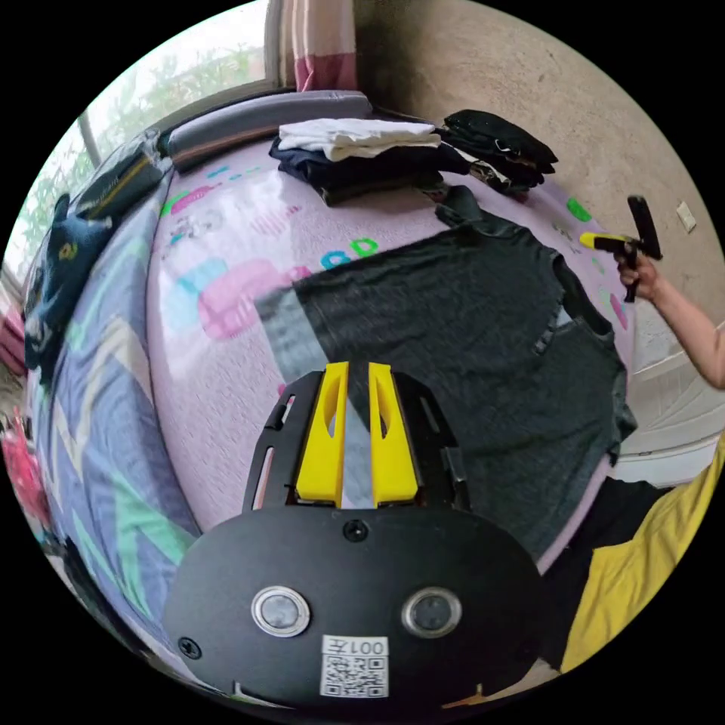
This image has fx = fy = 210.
> Work out which of the spot at pixel [529, 488] and the spot at pixel [421, 268] is closer to the camera.
The spot at pixel [529, 488].
> Work out which of the spot at pixel [411, 414] and the spot at pixel [275, 317] is closer to the camera.
The spot at pixel [411, 414].
> How far does the spot at pixel [510, 308] lie from the point of view of this shot?
272 millimetres.
> Quick one: depth of the spot at pixel [479, 288]?
279 millimetres.
> Tell me the distance between the spot at pixel [275, 317] and the spot at pixel [510, 355].
310 millimetres.
> What depth does the camera see the spot at pixel [510, 355] at?
249 millimetres.
